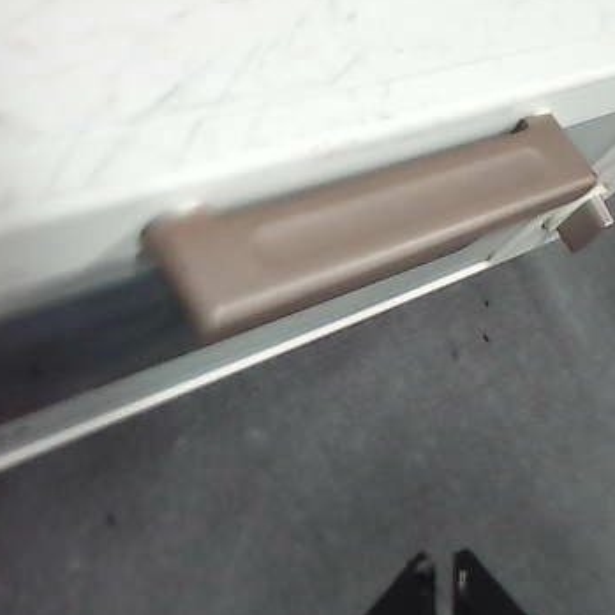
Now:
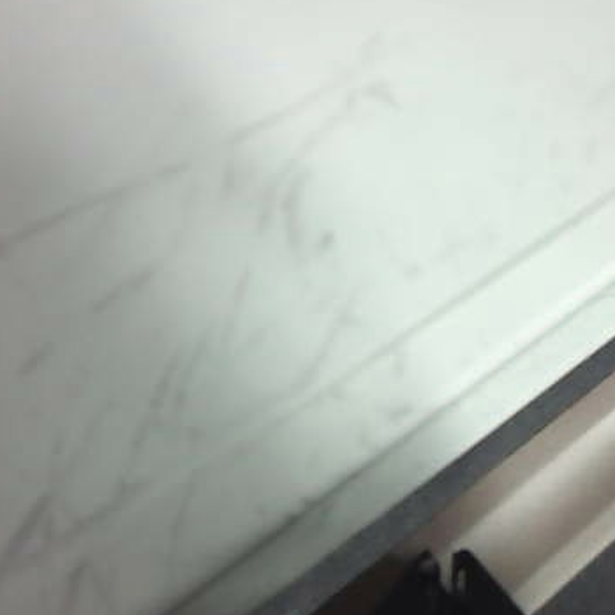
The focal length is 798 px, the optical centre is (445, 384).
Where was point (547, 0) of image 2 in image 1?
out of view
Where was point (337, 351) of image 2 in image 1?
[348, 74]
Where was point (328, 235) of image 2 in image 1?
[350, 14]
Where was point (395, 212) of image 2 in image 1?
[390, 17]
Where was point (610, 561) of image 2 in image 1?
[446, 459]
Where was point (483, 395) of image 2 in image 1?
[426, 134]
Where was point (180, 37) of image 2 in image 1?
out of view
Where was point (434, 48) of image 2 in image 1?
out of view
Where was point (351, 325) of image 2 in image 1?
[358, 64]
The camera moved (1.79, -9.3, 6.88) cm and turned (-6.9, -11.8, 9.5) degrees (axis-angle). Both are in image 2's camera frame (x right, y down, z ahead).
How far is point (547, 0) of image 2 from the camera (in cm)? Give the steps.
Match in image 1: out of view, so can't triangulate
Estimated depth ≈ 14.7 cm
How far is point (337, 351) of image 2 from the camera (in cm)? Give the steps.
Match in image 1: (348, 74)
Lens distortion: small
With the camera's turn undone = (348, 74) rotated by (6.9, 11.8, -9.5) degrees = (451, -31)
Disparity in y = -31 - 351 = -382 px
Pixels from centre = -31 - 384 = -415 px
Depth = (focal length * move down - pixels from centre * move ahead) / disparity = (798 * (-9.3) - (-415) * 6.88) / (-382) = (-7421.4 - (-2855.2)) / (-382) = -4566.2 / (-382) = 12.0 cm
